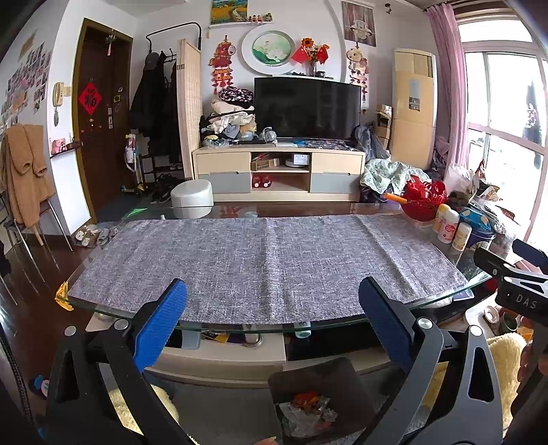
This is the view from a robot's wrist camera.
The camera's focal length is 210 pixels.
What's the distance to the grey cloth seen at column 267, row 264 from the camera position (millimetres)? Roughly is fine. 471
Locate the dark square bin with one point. column 343, row 383
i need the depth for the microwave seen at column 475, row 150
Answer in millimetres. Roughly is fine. can't see any microwave
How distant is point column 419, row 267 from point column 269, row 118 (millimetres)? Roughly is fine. 1855
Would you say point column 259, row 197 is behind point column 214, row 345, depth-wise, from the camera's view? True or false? true
